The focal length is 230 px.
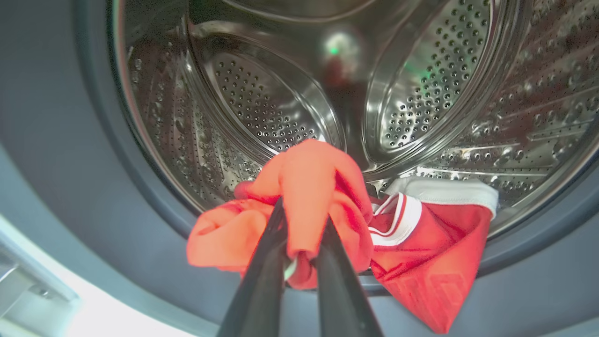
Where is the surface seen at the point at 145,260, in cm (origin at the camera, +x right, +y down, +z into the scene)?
(-11.1, 5.7, 16.2)

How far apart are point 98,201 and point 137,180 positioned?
0.143ft

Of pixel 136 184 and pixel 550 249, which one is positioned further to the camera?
pixel 136 184

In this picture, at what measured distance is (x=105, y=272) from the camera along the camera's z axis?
13.6 cm

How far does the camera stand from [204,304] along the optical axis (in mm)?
178

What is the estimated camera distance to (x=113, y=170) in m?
0.16

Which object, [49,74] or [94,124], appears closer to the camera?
[49,74]

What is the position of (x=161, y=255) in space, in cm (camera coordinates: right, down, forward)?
(-10.7, 5.7, 17.5)

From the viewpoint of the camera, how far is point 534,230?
0.14m

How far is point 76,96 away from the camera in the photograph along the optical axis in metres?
0.13

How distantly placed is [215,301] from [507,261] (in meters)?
0.22

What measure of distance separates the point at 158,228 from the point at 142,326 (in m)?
0.08

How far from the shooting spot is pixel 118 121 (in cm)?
17.3

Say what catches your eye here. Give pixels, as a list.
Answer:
- drum (262, 103)
- clothes (431, 261)

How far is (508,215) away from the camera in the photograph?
0.16 metres

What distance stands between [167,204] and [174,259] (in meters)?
0.05

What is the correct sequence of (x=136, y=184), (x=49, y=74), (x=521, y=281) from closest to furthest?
1. (x=49, y=74)
2. (x=521, y=281)
3. (x=136, y=184)

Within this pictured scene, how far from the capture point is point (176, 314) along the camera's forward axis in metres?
0.17
